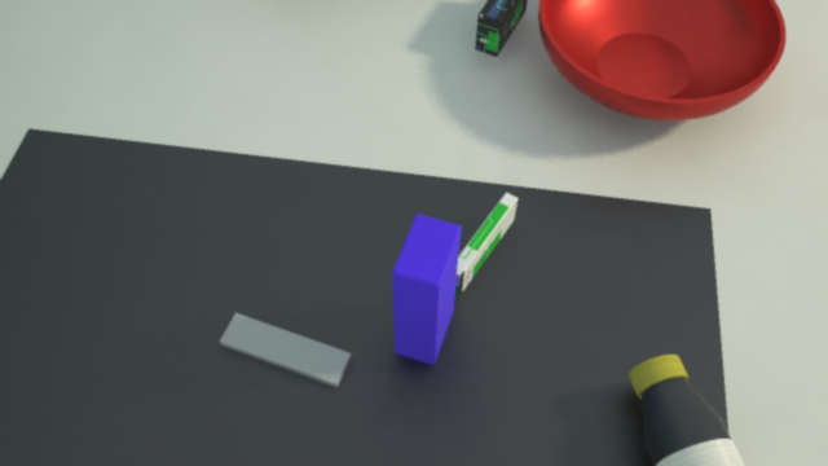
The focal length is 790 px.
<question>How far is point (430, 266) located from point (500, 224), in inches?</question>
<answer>4.5 in</answer>
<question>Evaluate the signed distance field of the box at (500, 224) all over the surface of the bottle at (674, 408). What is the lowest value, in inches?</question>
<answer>4.4 in</answer>
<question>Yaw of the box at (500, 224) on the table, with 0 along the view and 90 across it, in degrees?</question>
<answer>33°</answer>
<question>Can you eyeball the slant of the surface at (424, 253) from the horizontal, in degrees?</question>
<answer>0°</answer>
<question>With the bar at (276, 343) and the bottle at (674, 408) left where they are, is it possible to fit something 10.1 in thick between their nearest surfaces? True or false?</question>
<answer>false</answer>
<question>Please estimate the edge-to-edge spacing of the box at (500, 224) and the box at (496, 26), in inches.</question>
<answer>6.0 in</answer>
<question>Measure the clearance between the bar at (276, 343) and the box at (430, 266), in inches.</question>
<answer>1.0 in</answer>
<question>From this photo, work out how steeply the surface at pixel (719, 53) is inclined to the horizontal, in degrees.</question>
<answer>30°</answer>
